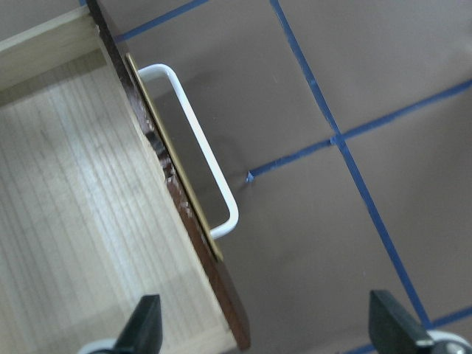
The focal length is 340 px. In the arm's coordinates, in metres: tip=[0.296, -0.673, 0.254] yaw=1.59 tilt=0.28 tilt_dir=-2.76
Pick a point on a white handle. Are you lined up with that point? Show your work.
White handle: pixel (153, 71)
Where the gripper would land: (271, 256)
Gap right in the image ≈ -0.099 m
Gap up in the image ≈ 0.178 m
Image right, in the arm's axes = (cos(yaw), sin(yaw)) = (cos(1.59), sin(1.59)) = (-0.019, 1.000)
Image up, in the arm's axes = (-sin(yaw), cos(yaw)) = (-1.000, -0.019)
Move = gap right × image right + gap up × image up = -0.099 × (-0.019, 1.000) + 0.178 × (-1.000, -0.019) = (-0.176, -0.102) m
Goal = tip + move = (0.296, -0.673) + (-0.176, -0.102) = (0.120, -0.775) m
Length of the move = √((-0.176)² + (-0.102)²) = 0.203 m
Lined up (within 0.02 m)? 0.203 ≥ 0.02, so no
